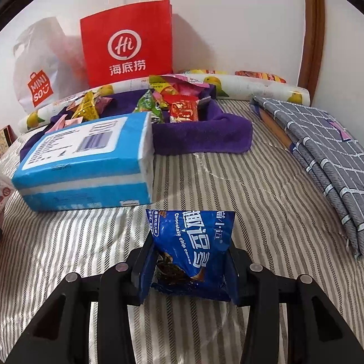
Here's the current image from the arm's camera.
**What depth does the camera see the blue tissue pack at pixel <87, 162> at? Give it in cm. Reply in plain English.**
From the viewpoint of this photo, the blue tissue pack at pixel <87, 162> is 11.7 cm away.

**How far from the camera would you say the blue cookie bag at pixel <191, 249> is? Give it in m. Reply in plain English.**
Relative to the camera, the blue cookie bag at pixel <191, 249> sits at a depth of 0.087 m.

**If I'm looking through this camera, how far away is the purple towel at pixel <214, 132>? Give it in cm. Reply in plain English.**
The camera sees the purple towel at pixel <214, 132> at a depth of 20.0 cm.

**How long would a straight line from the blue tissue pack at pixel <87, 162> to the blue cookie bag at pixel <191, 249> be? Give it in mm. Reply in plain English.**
Going straight from the blue tissue pack at pixel <87, 162> to the blue cookie bag at pixel <191, 249> covers 97 mm.

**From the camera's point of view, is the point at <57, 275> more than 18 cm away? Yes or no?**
No

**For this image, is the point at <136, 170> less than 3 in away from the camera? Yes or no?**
No

